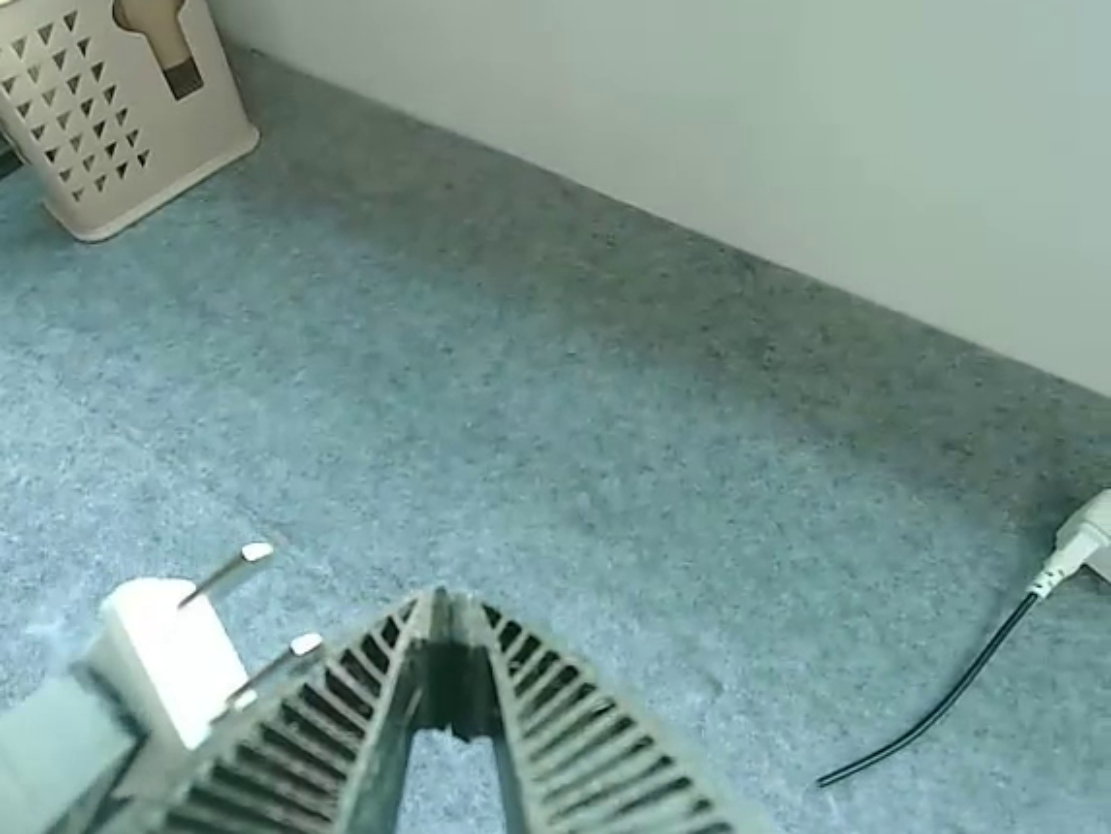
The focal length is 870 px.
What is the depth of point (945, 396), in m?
0.449
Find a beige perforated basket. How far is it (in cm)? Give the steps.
Location: (95, 86)
Edges: (4, 131), (207, 6)
Size in the image = √((207 − 4)² + (131 − 6)²) = 238 px
True size ≈ 14.0 cm
Distance from the camera = focal length × true size ÷ size in the image = 870 × 14.0 ÷ 238 = 51.2 cm
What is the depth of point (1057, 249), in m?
0.400
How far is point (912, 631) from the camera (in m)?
0.383
